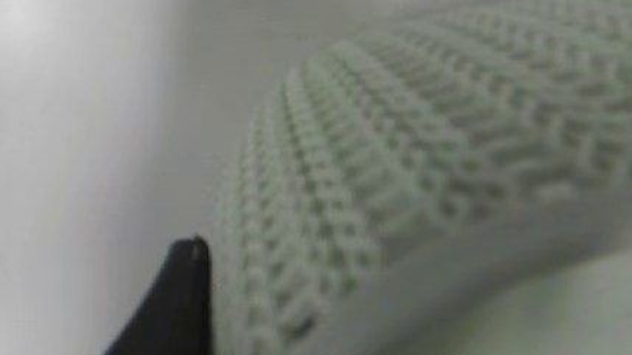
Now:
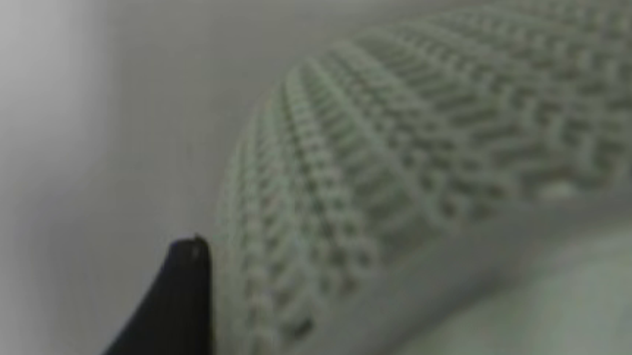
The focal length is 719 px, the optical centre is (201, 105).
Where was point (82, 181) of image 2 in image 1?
out of view
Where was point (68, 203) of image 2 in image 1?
out of view
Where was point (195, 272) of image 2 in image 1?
on the gripper
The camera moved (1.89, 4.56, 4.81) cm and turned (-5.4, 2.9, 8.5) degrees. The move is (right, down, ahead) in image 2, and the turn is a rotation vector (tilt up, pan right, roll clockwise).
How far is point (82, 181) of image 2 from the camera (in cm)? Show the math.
In image 1: out of view, so can't triangulate
Depth by eye ≈ 19.2 cm
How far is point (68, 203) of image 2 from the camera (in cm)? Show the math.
In image 1: out of view, so can't triangulate
Depth by eye ≈ 19.5 cm
